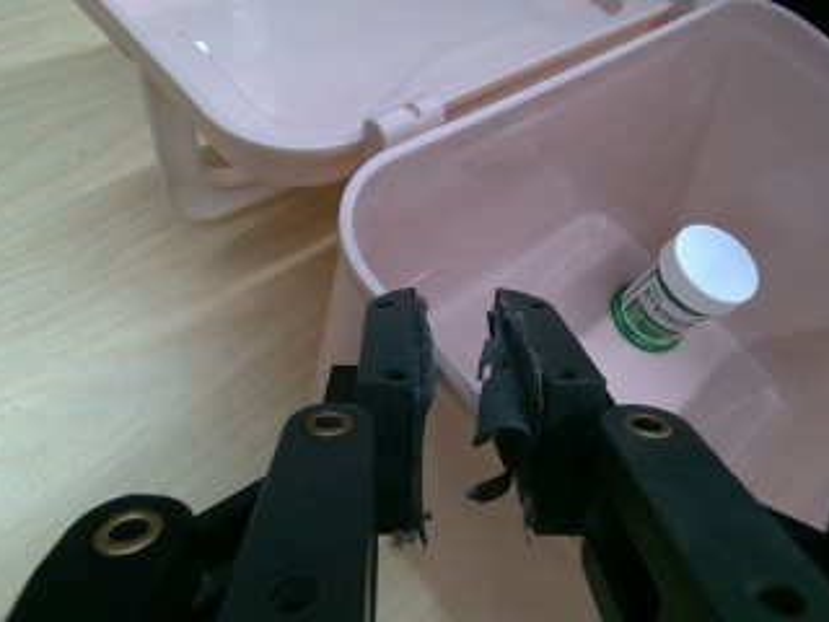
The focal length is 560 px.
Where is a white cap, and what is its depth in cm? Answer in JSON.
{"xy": [705, 263], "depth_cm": 24.0}
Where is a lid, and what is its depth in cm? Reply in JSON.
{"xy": [278, 71], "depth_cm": 18.3}
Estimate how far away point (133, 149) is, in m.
0.267
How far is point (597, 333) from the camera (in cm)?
28.2
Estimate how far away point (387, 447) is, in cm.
7.8
